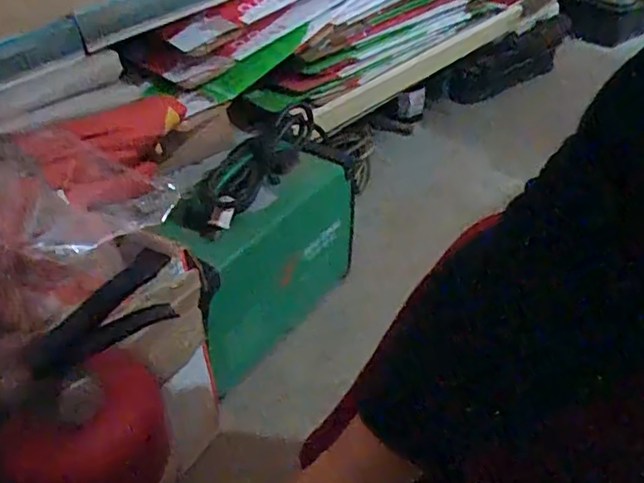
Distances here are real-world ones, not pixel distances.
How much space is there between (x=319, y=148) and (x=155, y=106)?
26.3 centimetres

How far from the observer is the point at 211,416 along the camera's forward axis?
2.559ft

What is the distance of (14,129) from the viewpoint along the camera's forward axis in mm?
612

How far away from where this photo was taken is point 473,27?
1.25 metres

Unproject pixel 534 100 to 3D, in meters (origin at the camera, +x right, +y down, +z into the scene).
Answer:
(0.537, -0.359, 1.518)

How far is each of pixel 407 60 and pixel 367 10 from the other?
0.488 feet

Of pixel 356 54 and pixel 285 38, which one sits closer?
pixel 285 38

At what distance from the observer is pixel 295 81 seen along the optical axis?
1.00 m

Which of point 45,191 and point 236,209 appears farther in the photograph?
point 236,209

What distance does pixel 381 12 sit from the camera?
1053 mm

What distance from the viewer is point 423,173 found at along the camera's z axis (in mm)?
1336

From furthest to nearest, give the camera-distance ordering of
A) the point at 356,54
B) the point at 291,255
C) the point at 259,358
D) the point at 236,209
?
the point at 356,54 → the point at 259,358 → the point at 291,255 → the point at 236,209

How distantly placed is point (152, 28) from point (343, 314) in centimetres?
54.7

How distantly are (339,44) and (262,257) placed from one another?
1.417 feet

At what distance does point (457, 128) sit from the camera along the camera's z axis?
1492 mm

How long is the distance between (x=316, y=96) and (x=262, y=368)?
1.591 ft

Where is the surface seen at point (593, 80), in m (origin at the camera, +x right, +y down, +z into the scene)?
(0.769, -0.456, 1.706)

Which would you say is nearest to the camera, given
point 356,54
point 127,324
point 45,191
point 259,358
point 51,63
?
point 127,324

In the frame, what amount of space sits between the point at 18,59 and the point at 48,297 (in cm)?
26.7

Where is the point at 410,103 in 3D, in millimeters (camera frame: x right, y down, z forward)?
(205, -322, 1373)

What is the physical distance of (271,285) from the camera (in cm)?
87.3

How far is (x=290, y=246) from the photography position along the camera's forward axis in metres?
0.85
